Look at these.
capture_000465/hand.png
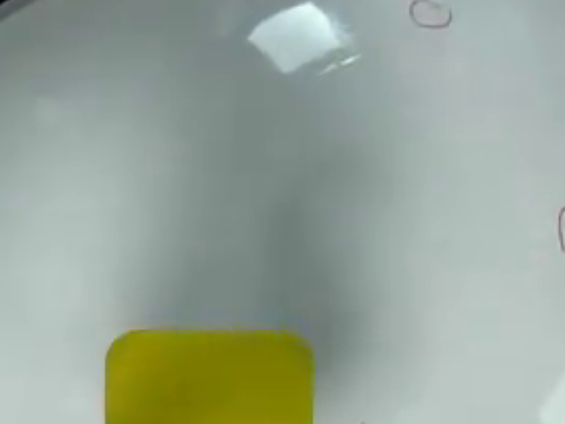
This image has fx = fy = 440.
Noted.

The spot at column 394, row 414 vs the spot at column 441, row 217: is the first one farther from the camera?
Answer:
no
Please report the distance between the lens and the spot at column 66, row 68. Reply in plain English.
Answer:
Its depth is about 20.6 cm.
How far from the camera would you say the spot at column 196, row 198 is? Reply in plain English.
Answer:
The spot at column 196, row 198 sits about 19.5 cm away.
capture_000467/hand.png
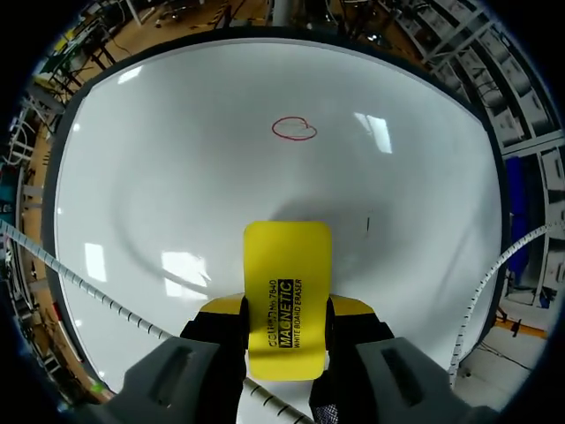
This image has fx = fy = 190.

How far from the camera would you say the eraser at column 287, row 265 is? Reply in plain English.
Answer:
9.1 cm or so.
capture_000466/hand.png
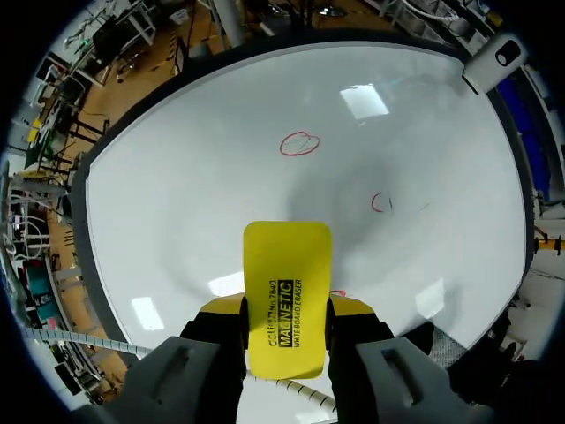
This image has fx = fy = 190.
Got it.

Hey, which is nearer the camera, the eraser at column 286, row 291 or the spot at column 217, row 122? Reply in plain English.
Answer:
The eraser at column 286, row 291 is in front.
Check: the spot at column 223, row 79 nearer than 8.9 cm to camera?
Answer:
no
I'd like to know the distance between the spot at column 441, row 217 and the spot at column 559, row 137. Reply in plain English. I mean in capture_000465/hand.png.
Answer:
About 13.6 cm, straight-line.
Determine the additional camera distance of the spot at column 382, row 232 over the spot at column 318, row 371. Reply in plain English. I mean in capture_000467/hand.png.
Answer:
8.1 cm.
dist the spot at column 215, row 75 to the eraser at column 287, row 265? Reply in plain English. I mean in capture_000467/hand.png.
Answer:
Close to 20.7 cm.
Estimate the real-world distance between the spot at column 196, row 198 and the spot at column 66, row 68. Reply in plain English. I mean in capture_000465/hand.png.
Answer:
I'd say 10.3 cm.
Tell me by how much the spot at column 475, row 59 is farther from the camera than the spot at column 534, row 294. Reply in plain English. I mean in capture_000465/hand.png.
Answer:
The spot at column 475, row 59 sits 4.8 cm further back.
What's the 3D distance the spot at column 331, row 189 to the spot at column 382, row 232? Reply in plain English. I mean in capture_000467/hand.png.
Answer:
Best guess: 6.5 cm.
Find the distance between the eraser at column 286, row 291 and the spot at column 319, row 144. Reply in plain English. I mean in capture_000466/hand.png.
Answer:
About 14.1 cm.
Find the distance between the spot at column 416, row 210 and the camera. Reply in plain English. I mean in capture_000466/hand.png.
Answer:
I'd say 16.6 cm.
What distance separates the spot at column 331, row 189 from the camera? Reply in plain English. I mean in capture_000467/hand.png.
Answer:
Somewhere near 15.7 cm.
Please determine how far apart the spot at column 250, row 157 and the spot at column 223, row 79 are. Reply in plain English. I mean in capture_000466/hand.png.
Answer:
~12.5 cm
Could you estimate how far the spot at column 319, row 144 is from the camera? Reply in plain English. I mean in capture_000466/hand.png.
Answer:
17.3 cm.
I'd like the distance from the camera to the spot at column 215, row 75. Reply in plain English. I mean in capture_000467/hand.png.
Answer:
It's 15.1 cm away.
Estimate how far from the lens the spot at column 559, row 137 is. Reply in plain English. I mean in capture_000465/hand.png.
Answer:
26.4 cm or so.
